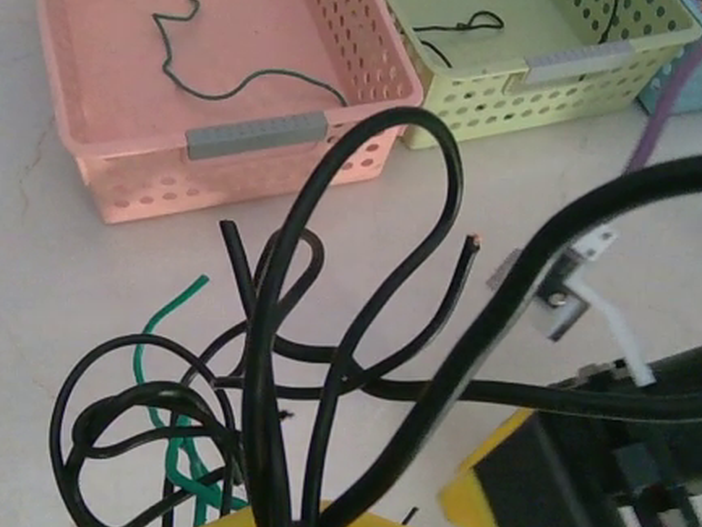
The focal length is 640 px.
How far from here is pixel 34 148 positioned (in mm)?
420

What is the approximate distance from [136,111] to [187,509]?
0.276 meters

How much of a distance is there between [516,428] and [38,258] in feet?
0.964

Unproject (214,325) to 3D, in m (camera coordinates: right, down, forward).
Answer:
(-0.082, 0.037, 0.376)

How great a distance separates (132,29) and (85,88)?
69mm

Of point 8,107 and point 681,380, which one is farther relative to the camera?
point 8,107

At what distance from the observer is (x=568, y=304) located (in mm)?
279

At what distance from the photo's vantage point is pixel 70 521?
1.005 ft

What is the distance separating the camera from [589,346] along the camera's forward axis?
411 millimetres

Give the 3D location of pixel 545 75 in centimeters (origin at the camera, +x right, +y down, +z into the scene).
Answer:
(12.2, -11.9, 42.3)

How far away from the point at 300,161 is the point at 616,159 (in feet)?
0.822

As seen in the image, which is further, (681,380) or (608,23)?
(608,23)

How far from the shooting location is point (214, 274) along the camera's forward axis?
394 millimetres

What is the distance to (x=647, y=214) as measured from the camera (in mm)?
476

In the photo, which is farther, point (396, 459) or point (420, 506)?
point (420, 506)

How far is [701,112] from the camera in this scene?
0.541m

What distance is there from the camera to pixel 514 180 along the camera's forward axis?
47.2cm
